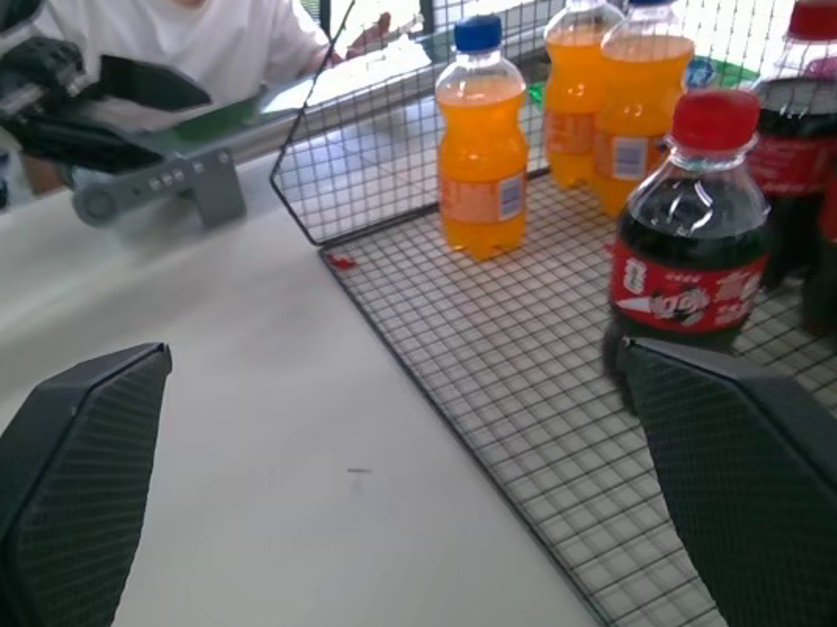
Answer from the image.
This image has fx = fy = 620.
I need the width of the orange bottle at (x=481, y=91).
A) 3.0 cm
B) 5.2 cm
B
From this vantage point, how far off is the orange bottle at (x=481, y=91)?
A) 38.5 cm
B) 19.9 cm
A
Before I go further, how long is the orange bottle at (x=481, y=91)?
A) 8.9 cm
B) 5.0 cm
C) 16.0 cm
C
